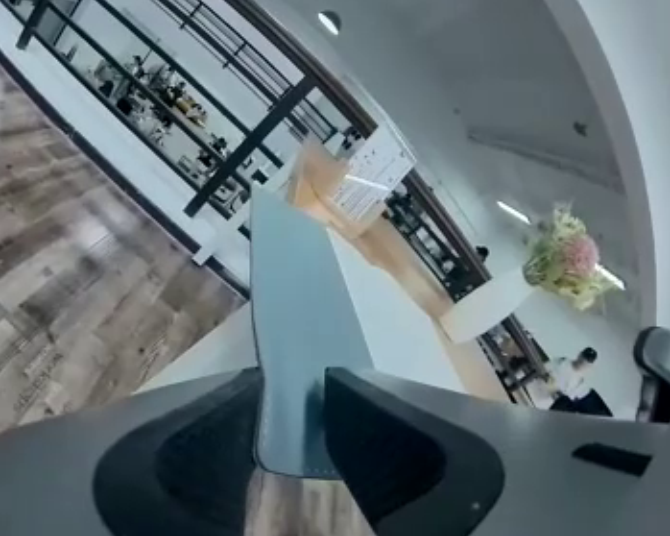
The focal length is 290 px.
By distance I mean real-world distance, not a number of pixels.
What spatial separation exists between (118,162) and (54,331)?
83.3 cm

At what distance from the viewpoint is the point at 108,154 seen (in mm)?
991

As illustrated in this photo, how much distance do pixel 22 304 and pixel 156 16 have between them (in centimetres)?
711.1

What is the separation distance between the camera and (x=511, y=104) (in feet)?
12.66

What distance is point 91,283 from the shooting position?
0.73 metres

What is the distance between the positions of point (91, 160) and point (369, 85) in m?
5.82

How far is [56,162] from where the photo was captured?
801 millimetres

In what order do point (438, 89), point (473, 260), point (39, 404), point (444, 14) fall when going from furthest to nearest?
point (438, 89) > point (444, 14) > point (473, 260) > point (39, 404)

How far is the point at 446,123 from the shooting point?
5671mm

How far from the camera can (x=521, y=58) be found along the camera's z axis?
287.9 cm

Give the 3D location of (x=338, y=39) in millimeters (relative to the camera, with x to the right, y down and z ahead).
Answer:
(216, -4482, 4730)

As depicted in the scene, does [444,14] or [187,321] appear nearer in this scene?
[187,321]

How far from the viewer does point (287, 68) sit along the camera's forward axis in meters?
5.12

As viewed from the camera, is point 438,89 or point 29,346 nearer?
point 29,346

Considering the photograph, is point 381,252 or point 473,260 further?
point 473,260

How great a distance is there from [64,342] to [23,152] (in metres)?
0.81

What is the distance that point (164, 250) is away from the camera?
3.609ft

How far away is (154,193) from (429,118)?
6.06 meters

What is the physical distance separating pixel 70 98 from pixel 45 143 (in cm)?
32.8

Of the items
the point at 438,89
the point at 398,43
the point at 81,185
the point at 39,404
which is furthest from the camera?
the point at 438,89

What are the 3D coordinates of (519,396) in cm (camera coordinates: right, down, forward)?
(157.7, 110.8, 225.7)

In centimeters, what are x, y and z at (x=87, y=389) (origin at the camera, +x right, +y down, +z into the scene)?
(-61.6, 33.5, 56.5)

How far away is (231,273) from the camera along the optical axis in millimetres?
1330
